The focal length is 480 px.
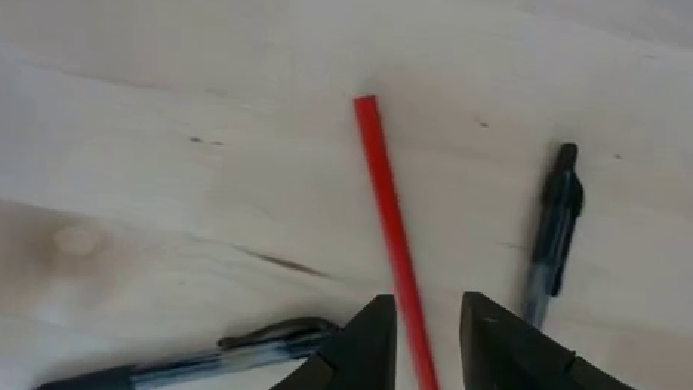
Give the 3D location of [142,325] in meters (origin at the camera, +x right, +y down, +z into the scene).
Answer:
(-0.076, 0.049, 0.181)

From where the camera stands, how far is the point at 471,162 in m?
0.160

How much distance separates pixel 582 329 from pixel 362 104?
11.4cm

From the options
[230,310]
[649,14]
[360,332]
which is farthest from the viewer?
[230,310]

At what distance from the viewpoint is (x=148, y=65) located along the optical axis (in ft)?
0.531

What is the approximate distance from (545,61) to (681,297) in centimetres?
9.9

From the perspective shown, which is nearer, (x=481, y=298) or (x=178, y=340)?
(x=481, y=298)

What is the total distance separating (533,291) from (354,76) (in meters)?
0.096

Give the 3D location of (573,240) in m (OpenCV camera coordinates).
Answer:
(0.080, 0.016, 0.162)

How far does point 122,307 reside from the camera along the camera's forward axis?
18.0cm

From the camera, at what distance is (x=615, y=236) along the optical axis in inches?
6.34

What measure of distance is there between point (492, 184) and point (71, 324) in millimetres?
163

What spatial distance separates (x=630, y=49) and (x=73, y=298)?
21.2cm

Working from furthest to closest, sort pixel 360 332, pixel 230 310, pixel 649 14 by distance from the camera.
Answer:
pixel 230 310 → pixel 649 14 → pixel 360 332

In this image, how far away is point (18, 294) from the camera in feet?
0.598

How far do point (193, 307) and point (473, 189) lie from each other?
0.110m

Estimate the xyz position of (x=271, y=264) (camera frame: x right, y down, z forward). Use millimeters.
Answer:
(-26, 25, 172)

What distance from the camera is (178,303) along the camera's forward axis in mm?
178

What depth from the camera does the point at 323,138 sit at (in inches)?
6.38

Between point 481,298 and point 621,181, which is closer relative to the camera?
point 481,298

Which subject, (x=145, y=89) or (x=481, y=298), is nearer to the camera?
(x=481, y=298)

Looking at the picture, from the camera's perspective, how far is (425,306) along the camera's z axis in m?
0.171

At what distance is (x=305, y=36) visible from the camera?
0.513 feet
